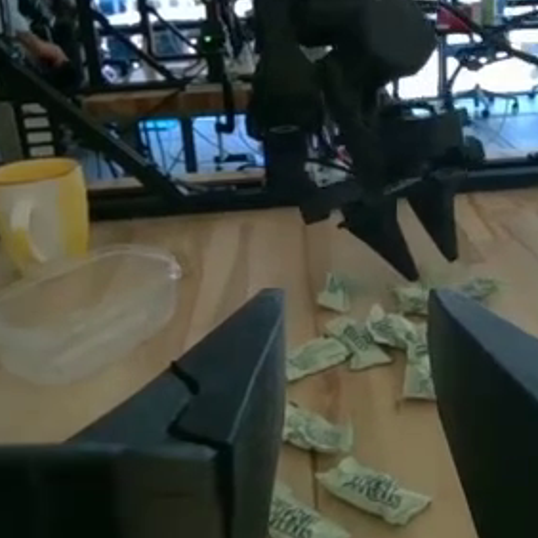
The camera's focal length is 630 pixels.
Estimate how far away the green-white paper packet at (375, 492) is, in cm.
33.1
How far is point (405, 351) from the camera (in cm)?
44.1
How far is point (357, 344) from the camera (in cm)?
45.1
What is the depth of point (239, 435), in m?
0.06
